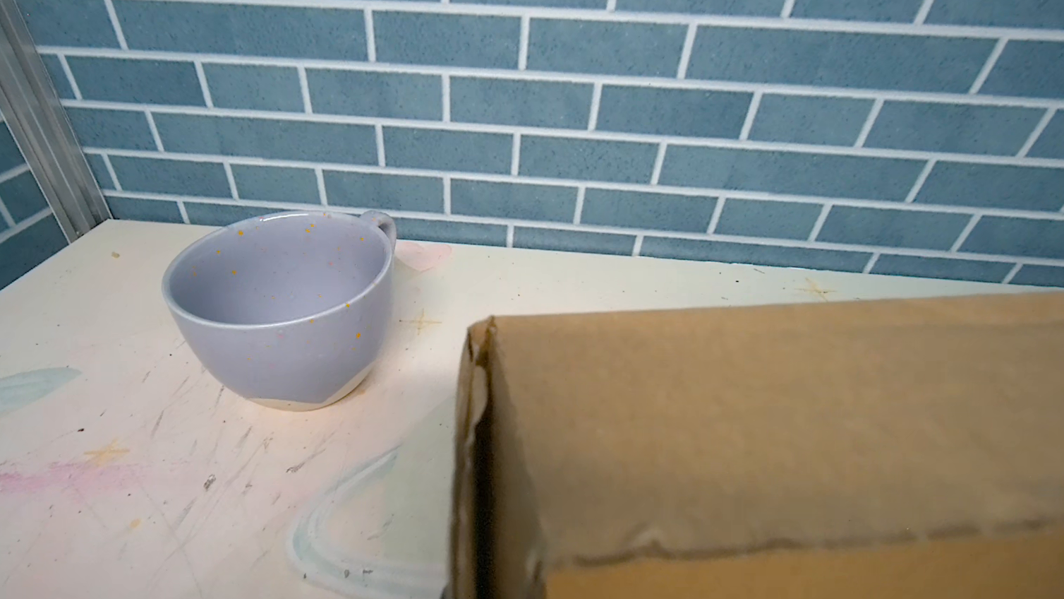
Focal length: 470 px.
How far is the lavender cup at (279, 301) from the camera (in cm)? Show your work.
Actual size ≈ 12.2 cm
Edge pixels: (279, 213), (279, 407)
Size in the image = 407 - 213 = 194 px
Distance from the camera = focal length · actual size / size in the image = 470 · 12.2 / 194 = 29.6 cm
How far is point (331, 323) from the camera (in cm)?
23.8
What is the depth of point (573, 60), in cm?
38.7
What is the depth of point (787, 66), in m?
0.373
